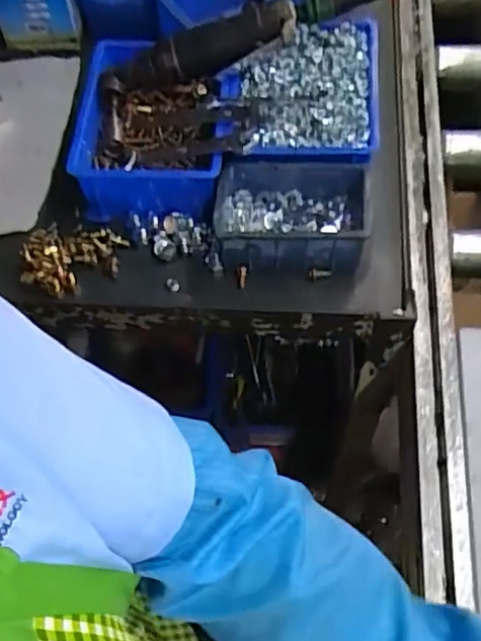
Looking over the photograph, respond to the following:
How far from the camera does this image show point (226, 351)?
0.990 m

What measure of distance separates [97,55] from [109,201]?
0.158 m

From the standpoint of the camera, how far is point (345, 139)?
662 mm

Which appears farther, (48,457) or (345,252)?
(345,252)

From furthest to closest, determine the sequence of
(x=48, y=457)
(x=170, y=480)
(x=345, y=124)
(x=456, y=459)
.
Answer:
1. (x=345, y=124)
2. (x=456, y=459)
3. (x=170, y=480)
4. (x=48, y=457)

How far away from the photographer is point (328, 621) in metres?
0.310

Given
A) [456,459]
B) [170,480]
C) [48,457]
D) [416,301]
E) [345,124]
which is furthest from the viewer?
[345,124]

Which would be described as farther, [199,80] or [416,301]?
[199,80]

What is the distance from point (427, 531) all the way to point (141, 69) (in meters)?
0.561

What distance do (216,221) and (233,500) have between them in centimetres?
36.3

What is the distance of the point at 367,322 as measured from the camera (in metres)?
0.606

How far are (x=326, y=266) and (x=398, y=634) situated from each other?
384mm

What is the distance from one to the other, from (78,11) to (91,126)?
0.785ft

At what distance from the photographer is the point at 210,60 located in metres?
0.706

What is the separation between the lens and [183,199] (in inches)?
26.25

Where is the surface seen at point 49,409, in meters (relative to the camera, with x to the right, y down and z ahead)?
(-0.078, 0.038, 0.251)

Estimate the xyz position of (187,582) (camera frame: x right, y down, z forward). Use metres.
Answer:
(-0.027, 0.135, 0.297)

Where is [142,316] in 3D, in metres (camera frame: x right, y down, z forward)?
(-0.095, 0.003, 0.624)

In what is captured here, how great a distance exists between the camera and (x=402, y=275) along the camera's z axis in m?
0.639

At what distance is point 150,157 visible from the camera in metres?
0.691

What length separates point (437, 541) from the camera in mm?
475

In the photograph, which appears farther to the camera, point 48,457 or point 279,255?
point 279,255

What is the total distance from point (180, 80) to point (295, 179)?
0.579ft
